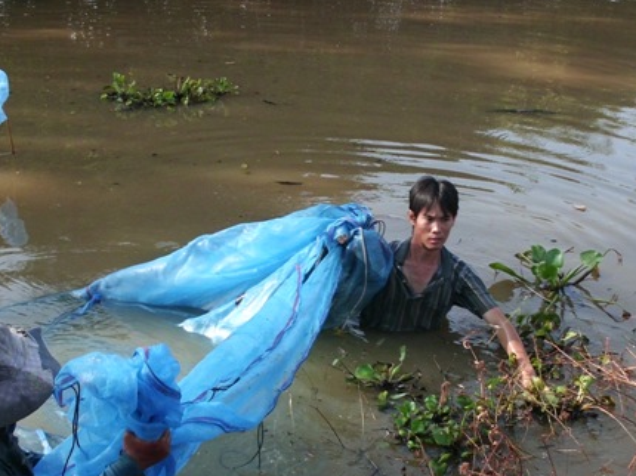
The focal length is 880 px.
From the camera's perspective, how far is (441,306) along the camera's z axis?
13.0ft

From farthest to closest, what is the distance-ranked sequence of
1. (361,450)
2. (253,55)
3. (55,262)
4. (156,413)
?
1. (253,55)
2. (55,262)
3. (361,450)
4. (156,413)

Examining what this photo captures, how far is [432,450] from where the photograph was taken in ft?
10.5

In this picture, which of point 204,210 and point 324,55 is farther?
point 324,55

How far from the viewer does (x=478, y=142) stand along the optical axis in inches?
259

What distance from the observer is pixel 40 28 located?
30.6 ft

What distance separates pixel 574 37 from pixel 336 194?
5.91 m

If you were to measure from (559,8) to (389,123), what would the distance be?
21.0ft

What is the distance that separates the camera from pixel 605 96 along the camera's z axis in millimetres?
7862

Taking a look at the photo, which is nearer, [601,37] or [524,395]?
[524,395]

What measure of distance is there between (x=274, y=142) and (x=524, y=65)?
142 inches

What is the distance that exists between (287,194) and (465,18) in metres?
6.48

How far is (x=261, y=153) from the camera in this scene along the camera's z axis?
20.2 feet

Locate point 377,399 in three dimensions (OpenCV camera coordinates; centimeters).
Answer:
(24, 66, 354)

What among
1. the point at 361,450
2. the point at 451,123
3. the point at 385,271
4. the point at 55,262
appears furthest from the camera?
the point at 451,123

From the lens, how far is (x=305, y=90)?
7619mm

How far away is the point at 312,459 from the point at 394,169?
315cm

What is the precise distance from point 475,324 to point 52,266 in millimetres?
2136

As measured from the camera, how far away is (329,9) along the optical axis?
1127 centimetres

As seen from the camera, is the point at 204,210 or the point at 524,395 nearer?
the point at 524,395

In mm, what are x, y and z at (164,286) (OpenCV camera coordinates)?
(-672, 212, 3871)

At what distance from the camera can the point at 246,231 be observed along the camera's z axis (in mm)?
3913

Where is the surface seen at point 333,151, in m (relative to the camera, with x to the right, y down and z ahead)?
(0.11, -0.61, 6.23)
